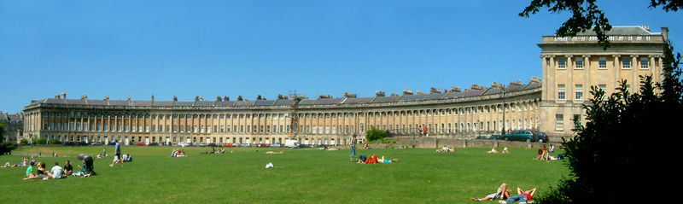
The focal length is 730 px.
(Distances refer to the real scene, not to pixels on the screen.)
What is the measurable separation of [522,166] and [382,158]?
7773mm

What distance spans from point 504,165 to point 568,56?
31323 mm

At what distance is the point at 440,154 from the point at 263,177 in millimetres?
16576

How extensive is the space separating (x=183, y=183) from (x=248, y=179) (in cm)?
253

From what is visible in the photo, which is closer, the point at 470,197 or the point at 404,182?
the point at 470,197

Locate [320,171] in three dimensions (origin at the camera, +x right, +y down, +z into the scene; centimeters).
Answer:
(-88, 296, 3086)

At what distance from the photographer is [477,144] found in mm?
57844

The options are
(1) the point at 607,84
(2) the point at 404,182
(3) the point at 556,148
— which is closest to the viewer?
(2) the point at 404,182

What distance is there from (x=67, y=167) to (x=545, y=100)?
136 ft

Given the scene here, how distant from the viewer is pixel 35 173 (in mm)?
37125

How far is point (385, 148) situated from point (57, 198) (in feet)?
124

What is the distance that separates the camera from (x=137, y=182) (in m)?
29.8

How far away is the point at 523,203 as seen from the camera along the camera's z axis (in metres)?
20.4

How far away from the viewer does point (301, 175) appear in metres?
30.0

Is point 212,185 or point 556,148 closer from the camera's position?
point 212,185

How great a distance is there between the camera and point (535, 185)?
82.1ft

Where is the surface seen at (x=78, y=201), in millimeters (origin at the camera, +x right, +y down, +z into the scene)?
(-8663, 3268, 24078)

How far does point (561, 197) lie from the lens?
49.9 feet

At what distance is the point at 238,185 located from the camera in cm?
2747

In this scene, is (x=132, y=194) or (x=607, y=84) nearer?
(x=132, y=194)

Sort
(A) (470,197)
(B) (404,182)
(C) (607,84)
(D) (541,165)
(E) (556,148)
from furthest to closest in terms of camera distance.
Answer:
(C) (607,84) → (E) (556,148) → (D) (541,165) → (B) (404,182) → (A) (470,197)

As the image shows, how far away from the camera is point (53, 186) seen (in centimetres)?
2920

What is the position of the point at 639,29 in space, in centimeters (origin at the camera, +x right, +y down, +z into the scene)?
(2510, -612, 6156)
